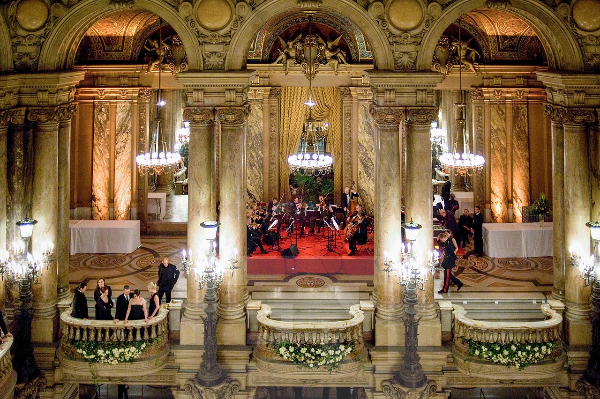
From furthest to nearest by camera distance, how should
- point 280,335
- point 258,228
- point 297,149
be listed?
point 297,149 → point 258,228 → point 280,335

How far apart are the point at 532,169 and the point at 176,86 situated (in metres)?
10.3

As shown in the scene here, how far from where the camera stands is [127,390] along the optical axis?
15.1 meters

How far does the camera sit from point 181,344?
13156 millimetres

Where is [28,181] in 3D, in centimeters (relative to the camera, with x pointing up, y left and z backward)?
(34, 528, -1359)

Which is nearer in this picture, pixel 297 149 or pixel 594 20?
pixel 594 20

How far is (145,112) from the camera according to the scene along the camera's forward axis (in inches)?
784

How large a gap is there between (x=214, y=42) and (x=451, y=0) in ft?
14.7

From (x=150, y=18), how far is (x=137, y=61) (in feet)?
4.88

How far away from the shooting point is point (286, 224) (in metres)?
20.2

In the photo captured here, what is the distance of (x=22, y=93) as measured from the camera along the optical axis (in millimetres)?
13289

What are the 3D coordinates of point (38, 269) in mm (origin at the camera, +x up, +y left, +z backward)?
(-1323, 4943, -13195)

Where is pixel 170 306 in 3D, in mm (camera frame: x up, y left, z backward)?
(-2053, 2476, -13398)

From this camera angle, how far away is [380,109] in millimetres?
13062

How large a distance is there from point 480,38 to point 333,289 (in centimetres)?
845

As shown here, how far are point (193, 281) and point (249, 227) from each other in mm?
3862

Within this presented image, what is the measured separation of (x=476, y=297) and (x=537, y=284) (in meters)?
1.87

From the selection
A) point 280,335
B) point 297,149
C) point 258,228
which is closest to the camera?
point 280,335

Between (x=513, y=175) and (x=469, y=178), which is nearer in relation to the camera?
(x=513, y=175)

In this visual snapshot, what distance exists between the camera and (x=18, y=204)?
13.6 metres

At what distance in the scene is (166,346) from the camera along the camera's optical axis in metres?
13.2

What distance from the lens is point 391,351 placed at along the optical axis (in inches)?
515
